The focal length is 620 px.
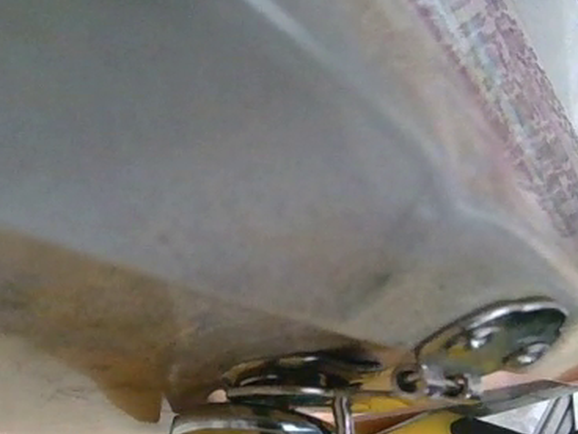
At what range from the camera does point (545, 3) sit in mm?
600

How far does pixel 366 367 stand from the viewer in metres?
0.081

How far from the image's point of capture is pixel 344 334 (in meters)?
0.074

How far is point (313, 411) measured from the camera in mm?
82

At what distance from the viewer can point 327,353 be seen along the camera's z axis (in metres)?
0.078

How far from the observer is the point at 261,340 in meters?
0.073

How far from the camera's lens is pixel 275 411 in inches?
3.11
